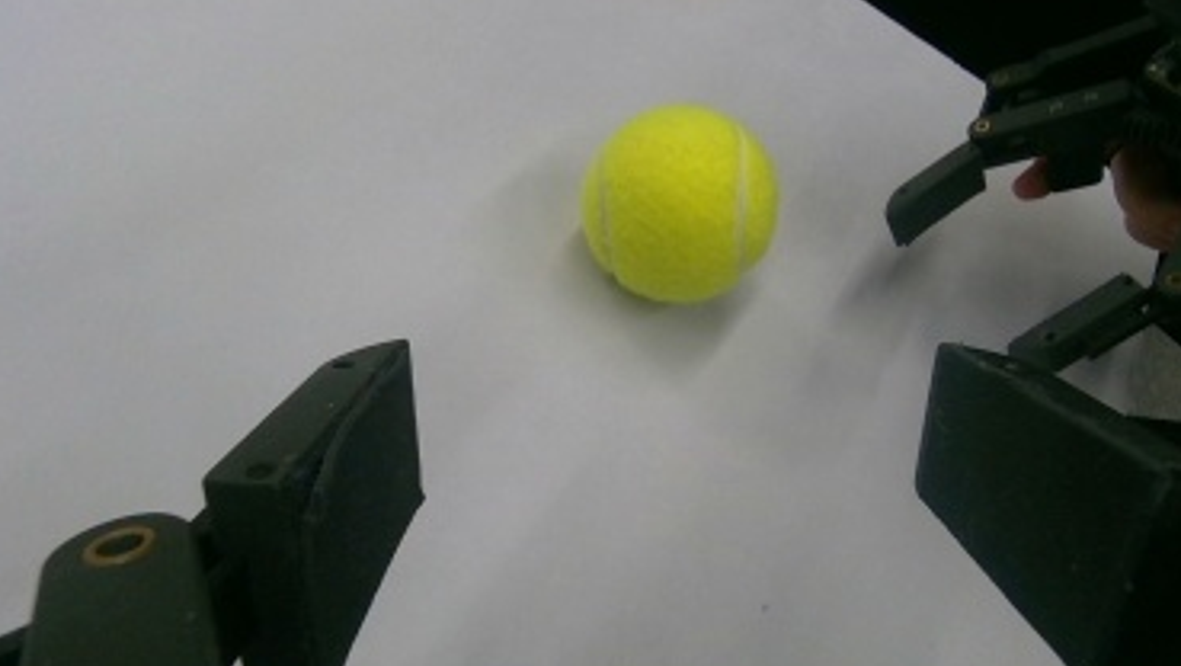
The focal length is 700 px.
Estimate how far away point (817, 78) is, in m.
0.36
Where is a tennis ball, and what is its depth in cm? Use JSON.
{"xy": [680, 187], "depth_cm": 20.9}
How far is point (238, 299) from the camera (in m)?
0.21
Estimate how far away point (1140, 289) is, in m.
0.21
